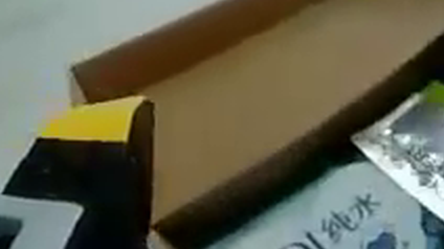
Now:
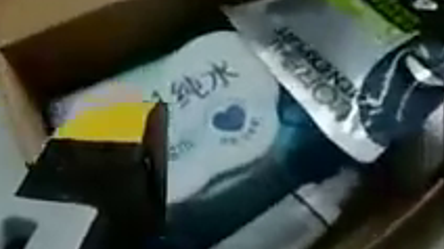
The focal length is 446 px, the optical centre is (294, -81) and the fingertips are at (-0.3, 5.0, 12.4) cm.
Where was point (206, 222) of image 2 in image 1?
out of view
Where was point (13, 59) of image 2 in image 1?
[164, 228]
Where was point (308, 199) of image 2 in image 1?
out of view
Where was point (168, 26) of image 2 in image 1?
[303, 164]
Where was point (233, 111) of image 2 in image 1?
[384, 238]
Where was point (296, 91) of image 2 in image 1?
[434, 206]
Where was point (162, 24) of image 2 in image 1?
[298, 164]
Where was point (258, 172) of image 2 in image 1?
out of view
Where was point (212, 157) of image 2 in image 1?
out of view
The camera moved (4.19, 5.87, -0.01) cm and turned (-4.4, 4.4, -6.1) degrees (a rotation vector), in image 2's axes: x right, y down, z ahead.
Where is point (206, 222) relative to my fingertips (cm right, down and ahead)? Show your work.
Match in image 1: out of view, so can't triangulate
Depth by eye ≈ 16.1 cm
Right of the camera ≈ -3.9 cm
Down from the camera ≈ 13.5 cm
Offset = (right, down, depth) − fingertips = (-3.9, 13.5, 16.1) − (-0.3, 5.0, 12.4) = (-3.6, 8.5, 3.7) cm
Would the fingertips close on that exact spot? no
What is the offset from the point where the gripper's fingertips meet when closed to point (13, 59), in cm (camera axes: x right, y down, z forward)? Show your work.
Match in image 1: (164, 228)
Lens distortion: too large to triangulate
Depth by eye ≈ 17.0 cm
Right of the camera ≈ -13.1 cm
Down from the camera ≈ 6.6 cm
Offset = (right, down, depth) − fingertips = (-13.1, 6.6, 17.0) − (-0.3, 5.0, 12.4) = (-12.8, 1.6, 4.6) cm
Would the fingertips close on that exact spot? no
